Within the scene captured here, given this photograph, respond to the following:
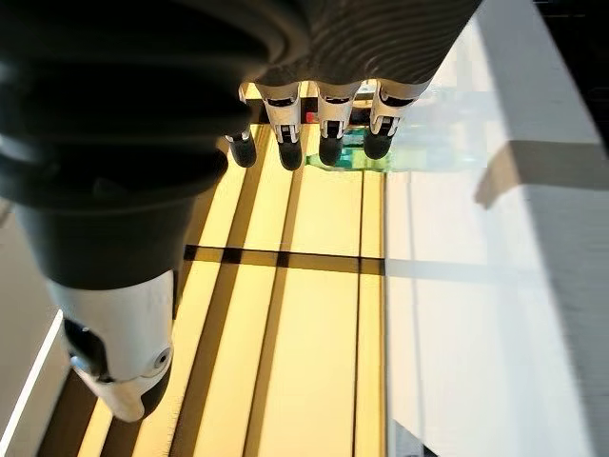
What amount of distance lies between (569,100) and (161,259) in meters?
0.21

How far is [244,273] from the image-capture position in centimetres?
72.2

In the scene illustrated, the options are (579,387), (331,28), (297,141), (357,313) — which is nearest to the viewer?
(331,28)

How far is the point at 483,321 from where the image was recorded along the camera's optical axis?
178mm

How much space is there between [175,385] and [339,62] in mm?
718

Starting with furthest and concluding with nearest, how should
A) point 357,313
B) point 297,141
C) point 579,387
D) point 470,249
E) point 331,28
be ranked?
point 357,313
point 470,249
point 297,141
point 579,387
point 331,28

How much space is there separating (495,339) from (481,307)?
0.02m

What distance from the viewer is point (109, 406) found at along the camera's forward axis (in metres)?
0.08

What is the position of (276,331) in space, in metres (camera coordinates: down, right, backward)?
(0.196, -0.037, -0.653)

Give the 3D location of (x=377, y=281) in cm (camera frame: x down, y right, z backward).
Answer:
(8.4, 18.1, -64.5)

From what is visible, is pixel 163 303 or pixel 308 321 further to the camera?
pixel 308 321

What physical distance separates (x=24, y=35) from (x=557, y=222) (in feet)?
0.58

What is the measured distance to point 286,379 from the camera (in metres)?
0.61

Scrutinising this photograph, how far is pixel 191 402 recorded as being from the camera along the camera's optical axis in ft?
2.04

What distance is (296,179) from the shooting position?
813 millimetres

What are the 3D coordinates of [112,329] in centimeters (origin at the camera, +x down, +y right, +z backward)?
(1.9, -4.0, -6.5)

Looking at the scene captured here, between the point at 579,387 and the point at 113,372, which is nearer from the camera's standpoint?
the point at 113,372

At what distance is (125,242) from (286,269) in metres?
0.66

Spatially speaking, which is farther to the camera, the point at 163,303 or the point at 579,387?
the point at 579,387

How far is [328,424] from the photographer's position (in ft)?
1.87

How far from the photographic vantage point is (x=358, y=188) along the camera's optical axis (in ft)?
2.52

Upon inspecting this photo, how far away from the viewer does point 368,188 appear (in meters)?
0.74

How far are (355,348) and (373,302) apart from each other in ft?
0.34
